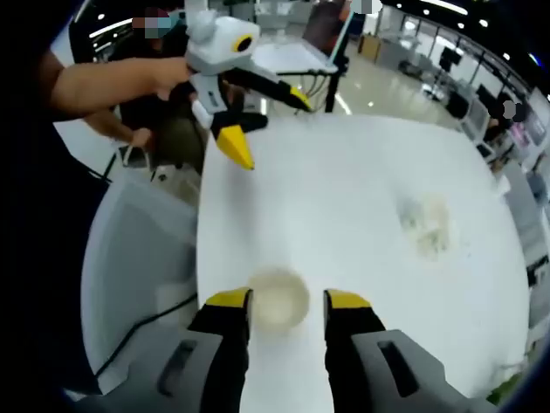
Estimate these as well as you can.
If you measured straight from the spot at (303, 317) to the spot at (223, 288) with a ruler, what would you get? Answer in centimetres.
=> About 15.2 centimetres.
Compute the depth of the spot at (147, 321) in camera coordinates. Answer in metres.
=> I'd estimate 0.184 metres.
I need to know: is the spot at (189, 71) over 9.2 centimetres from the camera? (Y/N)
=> Y
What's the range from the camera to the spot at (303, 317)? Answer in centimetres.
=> Around 15.8 centimetres.
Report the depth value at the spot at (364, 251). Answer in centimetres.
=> That's 28.3 centimetres.
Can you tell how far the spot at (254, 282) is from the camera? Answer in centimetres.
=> It's 17.9 centimetres away.
